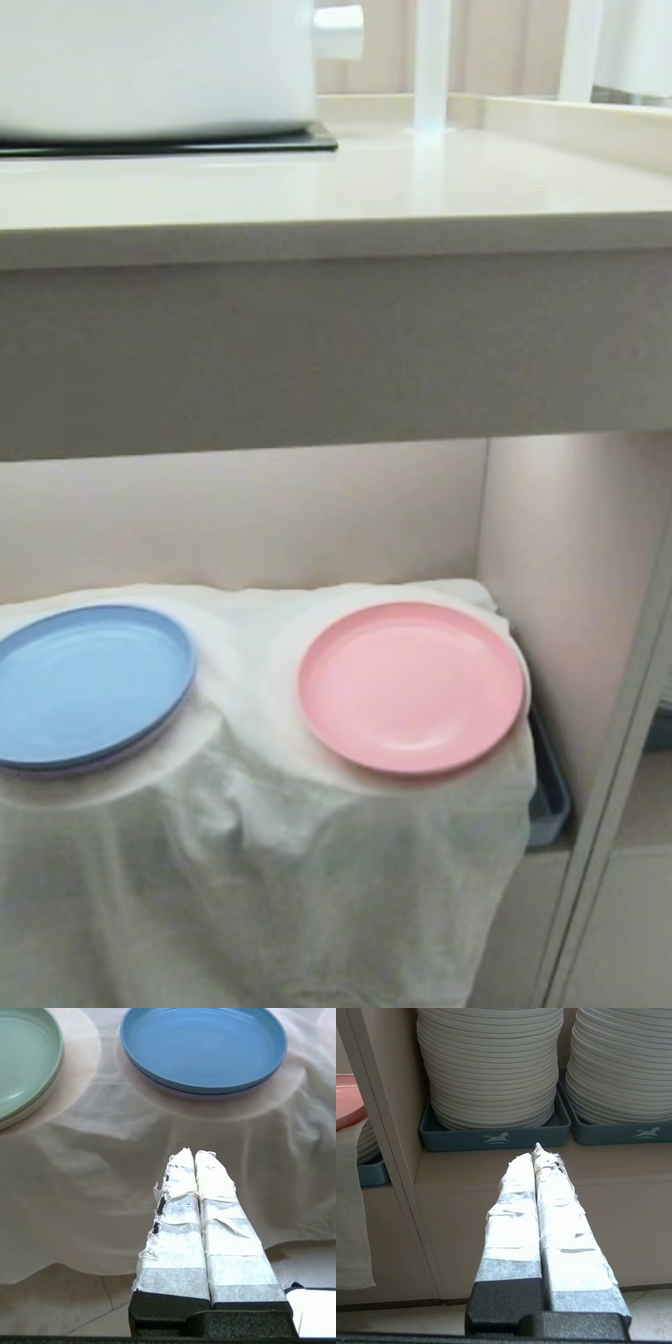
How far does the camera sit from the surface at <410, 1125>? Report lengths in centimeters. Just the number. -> 46.0
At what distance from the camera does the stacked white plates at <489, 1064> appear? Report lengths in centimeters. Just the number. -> 43.9
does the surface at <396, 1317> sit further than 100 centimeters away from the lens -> Nope.
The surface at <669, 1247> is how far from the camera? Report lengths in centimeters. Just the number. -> 59.2
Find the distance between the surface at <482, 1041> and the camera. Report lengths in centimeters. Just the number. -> 42.1
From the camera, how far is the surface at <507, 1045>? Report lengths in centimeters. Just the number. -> 42.6
